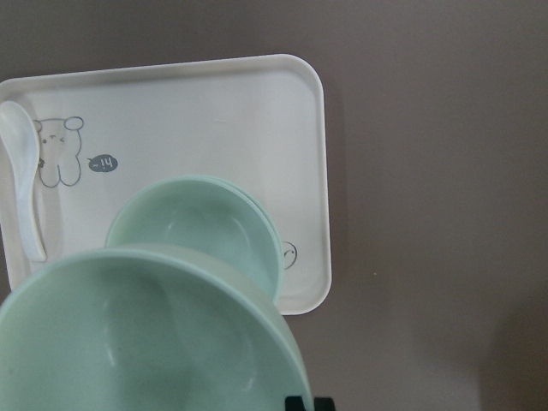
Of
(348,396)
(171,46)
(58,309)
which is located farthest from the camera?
(348,396)

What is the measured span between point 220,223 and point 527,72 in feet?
0.909

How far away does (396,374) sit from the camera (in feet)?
1.174

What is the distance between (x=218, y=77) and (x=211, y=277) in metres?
0.203

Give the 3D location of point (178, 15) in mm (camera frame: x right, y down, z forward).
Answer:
(-83, -161, 338)

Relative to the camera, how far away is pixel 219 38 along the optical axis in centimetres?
33.7

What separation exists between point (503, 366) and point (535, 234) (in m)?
0.120

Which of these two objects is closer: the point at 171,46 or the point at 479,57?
the point at 479,57

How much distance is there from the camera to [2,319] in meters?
0.169

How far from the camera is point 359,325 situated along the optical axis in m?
0.356

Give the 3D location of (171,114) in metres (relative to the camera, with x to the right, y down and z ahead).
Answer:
(-0.091, -0.079, 0.349)

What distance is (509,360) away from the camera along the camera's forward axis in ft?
1.130

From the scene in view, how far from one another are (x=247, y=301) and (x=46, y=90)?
0.970ft

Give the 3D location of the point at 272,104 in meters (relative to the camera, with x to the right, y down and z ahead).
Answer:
(-0.002, -0.086, 0.338)

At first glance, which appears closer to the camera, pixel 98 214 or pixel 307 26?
pixel 307 26

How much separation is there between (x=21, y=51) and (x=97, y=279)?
0.281 meters

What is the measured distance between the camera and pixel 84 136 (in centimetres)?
36.1

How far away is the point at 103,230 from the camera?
371 millimetres

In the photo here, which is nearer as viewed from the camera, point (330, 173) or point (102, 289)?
point (102, 289)

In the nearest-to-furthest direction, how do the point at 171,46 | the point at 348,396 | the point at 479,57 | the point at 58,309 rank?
the point at 58,309, the point at 479,57, the point at 171,46, the point at 348,396

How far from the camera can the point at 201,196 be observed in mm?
327

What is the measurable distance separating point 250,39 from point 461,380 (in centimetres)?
35.0

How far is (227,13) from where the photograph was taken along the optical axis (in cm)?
33.3
